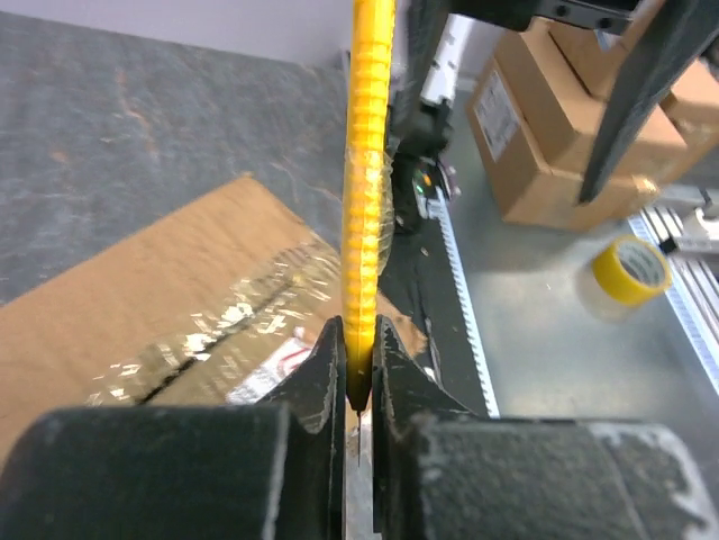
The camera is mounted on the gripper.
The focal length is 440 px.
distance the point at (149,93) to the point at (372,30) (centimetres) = 63.4
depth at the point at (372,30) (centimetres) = 9.6
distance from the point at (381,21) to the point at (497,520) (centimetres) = 9.8
